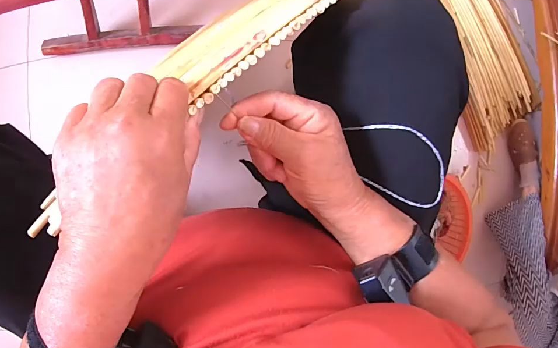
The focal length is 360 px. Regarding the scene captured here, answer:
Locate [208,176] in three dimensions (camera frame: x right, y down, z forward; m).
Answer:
(-0.133, 0.005, 0.677)

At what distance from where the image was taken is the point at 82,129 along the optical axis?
170 millimetres

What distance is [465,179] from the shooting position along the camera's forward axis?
81.3 cm

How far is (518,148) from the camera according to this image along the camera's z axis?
79.3cm

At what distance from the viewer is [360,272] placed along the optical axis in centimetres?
26.4

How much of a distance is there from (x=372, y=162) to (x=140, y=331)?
234mm

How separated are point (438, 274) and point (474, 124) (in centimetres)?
62.4

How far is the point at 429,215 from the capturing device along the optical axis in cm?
35.6

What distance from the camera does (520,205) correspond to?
78.2 centimetres

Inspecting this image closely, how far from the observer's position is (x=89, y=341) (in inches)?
6.82

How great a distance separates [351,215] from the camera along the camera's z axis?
0.28m

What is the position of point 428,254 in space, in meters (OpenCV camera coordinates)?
(0.130, 0.065, 0.285)

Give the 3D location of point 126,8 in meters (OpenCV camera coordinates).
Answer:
(-0.278, -0.330, 0.598)

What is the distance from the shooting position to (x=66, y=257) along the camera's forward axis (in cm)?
17.2

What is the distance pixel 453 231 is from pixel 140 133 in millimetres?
784
